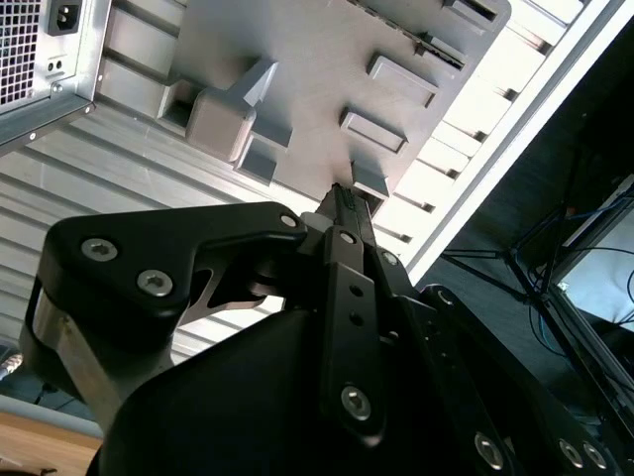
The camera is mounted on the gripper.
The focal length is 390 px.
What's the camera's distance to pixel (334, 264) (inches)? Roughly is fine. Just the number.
4

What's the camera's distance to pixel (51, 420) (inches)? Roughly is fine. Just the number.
31

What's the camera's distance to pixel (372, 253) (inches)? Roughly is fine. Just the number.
5

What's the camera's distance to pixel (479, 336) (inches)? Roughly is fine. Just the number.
4

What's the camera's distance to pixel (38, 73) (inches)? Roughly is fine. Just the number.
11

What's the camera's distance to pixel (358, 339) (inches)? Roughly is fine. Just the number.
3

